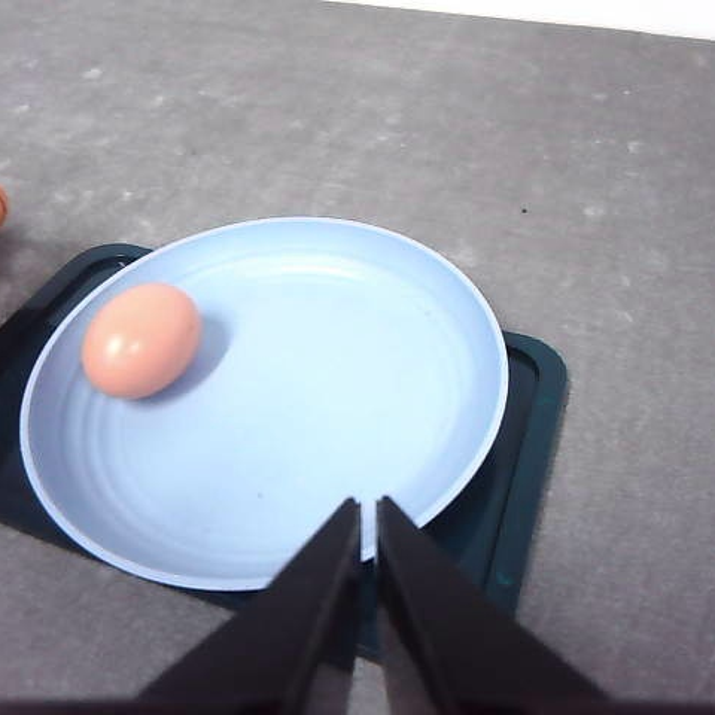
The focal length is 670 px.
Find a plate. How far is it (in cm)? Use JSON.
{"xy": [347, 373], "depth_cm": 30.5}
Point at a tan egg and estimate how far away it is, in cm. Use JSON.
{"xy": [142, 338], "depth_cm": 28.0}
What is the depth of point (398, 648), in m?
0.09
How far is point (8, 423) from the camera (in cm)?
29.8
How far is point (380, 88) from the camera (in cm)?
51.7
